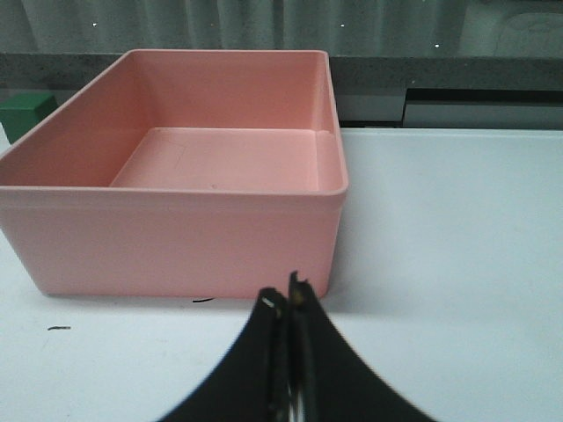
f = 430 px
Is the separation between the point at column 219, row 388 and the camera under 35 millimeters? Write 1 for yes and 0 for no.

0

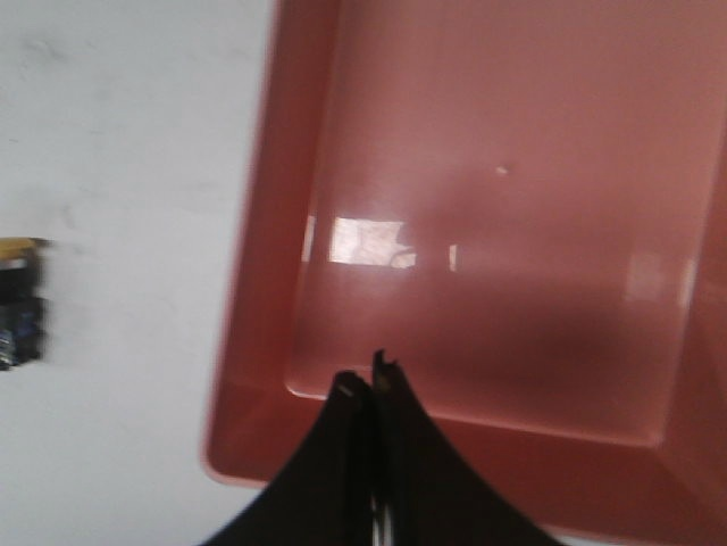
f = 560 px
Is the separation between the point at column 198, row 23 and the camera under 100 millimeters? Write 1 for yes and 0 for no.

0

